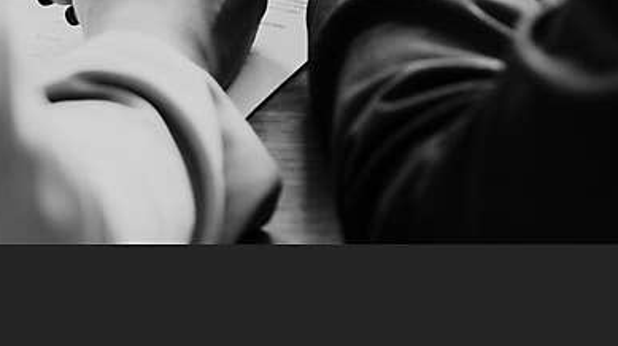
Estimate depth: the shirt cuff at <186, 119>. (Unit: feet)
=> roughly 4.2ft
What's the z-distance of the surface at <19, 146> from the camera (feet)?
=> roughly 3.6ft
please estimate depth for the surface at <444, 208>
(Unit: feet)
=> roughly 3.9ft
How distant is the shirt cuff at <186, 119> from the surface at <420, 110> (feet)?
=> roughly 0.4ft
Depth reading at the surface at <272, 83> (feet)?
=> roughly 4.7ft
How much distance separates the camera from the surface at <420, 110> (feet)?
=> roughly 4.1ft
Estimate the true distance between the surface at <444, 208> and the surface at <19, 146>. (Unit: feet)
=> roughly 0.7ft
